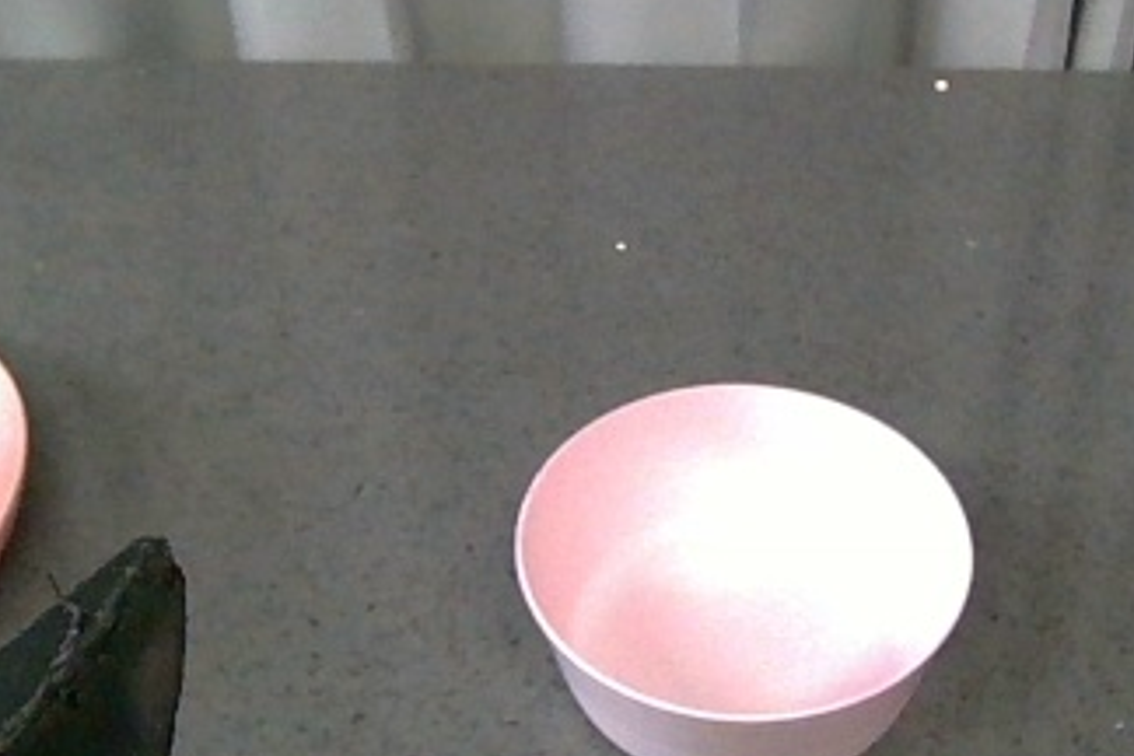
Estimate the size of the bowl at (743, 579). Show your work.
Real size ≈ 11.9 cm
Edge pixels: (593, 424), (893, 723)
Apparent size = √((893 − 593)² + (723 − 424)²) = 424 px
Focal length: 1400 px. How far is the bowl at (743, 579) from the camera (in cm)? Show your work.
Distance = focal length × real size ÷ apparent size = 1400 × 11.9 ÷ 424 = 39.3 cm
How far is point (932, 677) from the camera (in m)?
0.394
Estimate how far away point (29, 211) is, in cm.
60.8
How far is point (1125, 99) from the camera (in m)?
0.702
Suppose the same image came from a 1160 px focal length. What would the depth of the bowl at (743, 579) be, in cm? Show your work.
Distance = focal length × real size ÷ apparent size = 1160 × 11.9 ÷ 424 = 32.6 cm
